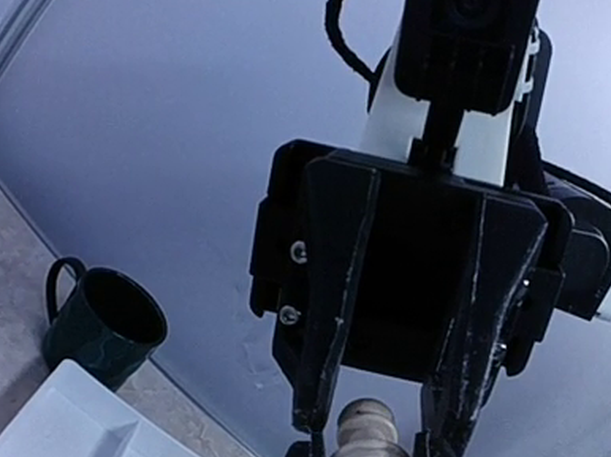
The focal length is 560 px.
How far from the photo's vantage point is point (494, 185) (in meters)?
0.171

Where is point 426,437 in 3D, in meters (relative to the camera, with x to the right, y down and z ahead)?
(0.021, 0.037, 0.092)

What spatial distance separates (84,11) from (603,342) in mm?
730

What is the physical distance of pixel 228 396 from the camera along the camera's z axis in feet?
2.138

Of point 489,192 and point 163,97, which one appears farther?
point 163,97

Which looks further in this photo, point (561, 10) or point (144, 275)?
point (144, 275)

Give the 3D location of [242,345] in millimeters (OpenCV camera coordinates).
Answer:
(-73, 136, 638)

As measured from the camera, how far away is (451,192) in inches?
5.98

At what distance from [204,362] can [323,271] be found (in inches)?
21.93

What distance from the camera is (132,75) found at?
0.622 meters

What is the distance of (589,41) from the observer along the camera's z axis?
0.515 m

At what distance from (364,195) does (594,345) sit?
20.98 inches

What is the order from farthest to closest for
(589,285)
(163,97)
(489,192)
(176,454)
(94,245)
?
1. (94,245)
2. (163,97)
3. (176,454)
4. (589,285)
5. (489,192)

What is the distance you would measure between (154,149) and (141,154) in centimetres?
1.8

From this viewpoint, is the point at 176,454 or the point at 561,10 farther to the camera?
the point at 561,10

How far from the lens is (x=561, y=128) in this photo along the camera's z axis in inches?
21.06

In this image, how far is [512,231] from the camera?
0.140 metres

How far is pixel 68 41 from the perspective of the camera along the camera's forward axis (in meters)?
0.635

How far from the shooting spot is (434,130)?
0.557 ft

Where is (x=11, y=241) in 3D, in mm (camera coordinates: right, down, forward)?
(-314, 18, 544)

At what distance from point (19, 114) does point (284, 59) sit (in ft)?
1.198

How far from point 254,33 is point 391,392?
428 mm

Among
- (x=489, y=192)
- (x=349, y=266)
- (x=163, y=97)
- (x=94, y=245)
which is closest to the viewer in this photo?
(x=349, y=266)
